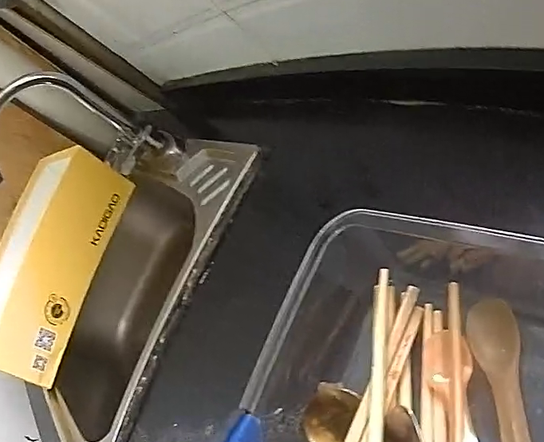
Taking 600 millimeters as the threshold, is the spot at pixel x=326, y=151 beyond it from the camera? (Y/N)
N.
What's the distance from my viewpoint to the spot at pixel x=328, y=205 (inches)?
~14.1 inches.
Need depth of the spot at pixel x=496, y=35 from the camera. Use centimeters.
~24.9 centimeters.
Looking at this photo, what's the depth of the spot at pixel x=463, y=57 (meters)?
~0.277 meters.
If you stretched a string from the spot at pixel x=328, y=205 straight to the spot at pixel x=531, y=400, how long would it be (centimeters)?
~20.9 centimeters.
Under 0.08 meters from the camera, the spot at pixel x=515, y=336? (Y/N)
N.
